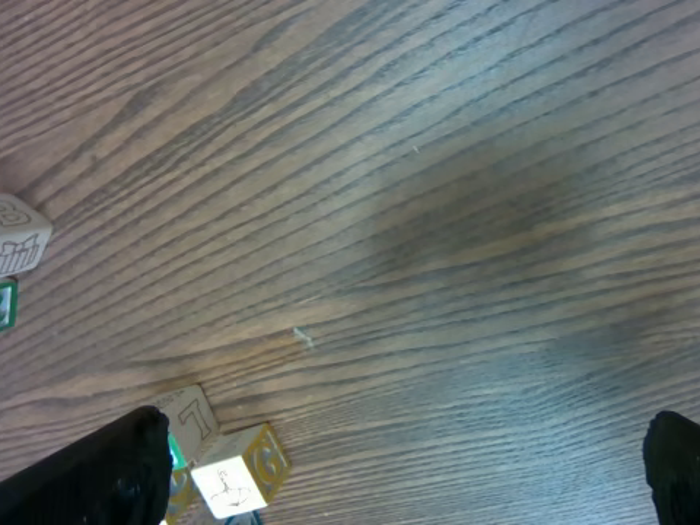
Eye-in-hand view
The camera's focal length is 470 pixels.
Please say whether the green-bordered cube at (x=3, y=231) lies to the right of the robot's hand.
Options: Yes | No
No
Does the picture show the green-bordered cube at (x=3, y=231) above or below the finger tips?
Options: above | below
above
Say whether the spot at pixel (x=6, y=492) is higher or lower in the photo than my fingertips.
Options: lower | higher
lower
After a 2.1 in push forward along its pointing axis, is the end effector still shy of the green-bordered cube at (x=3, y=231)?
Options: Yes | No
Yes
